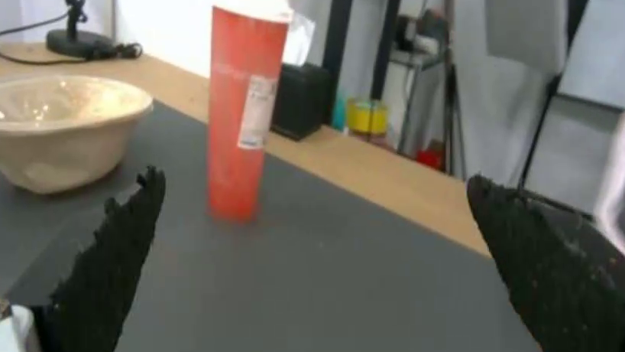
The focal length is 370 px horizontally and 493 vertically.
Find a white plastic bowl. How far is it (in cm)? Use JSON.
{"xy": [54, 132], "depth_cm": 33.4}
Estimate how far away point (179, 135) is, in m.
0.55
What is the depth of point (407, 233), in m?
0.47
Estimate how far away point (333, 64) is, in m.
0.94
